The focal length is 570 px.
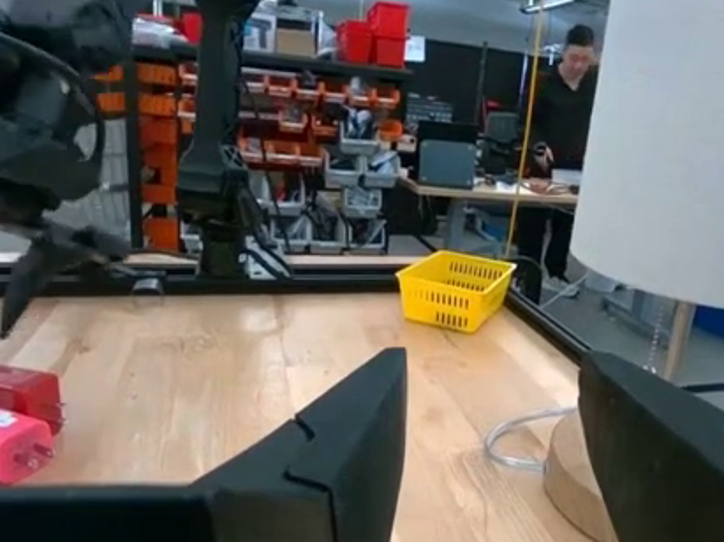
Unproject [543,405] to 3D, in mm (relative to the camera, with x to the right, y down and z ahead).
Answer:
(165, 122, 496)

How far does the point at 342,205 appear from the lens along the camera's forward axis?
2.42m

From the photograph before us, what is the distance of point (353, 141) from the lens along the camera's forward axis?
91.60 inches

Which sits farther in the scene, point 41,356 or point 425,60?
point 425,60

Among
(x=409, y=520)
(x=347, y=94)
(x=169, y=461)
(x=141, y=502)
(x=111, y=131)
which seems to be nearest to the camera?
(x=141, y=502)

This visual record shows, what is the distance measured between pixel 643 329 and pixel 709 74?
3.03 meters

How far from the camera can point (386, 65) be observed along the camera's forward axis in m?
2.33

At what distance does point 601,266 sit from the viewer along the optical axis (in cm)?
30.6

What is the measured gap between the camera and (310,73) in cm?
231.7

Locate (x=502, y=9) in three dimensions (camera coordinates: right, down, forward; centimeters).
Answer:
(126.3, -233.8, 492.7)

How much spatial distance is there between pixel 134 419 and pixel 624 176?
15.42 inches

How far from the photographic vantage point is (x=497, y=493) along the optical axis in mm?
377

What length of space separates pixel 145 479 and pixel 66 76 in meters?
0.29

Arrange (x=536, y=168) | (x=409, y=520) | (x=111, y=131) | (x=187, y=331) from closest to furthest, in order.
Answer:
(x=409, y=520), (x=187, y=331), (x=111, y=131), (x=536, y=168)

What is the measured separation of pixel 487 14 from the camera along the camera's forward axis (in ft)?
16.11

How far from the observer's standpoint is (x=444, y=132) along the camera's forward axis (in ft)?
7.70

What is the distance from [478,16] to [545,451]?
5144mm

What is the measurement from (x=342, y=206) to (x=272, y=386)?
1.95 m

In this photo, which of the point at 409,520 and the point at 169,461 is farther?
the point at 169,461

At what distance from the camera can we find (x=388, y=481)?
0.09 meters

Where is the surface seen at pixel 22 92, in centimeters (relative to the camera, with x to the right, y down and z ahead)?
(-23.2, -12.4, 42.2)

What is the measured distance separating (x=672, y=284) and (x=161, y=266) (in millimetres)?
638

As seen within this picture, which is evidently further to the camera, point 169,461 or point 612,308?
point 612,308
